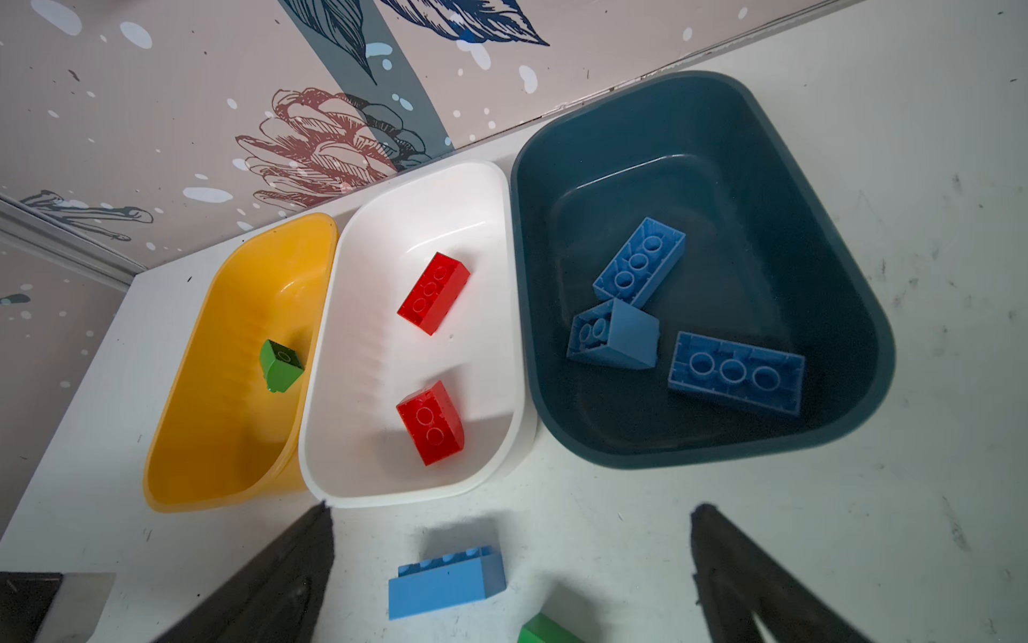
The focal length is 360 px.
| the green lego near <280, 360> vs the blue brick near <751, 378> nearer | blue brick |
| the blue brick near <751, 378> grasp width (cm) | 3.5 |
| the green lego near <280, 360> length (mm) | 45 |
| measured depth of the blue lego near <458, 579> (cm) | 20.6 |
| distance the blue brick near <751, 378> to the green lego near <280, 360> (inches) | 14.8 |
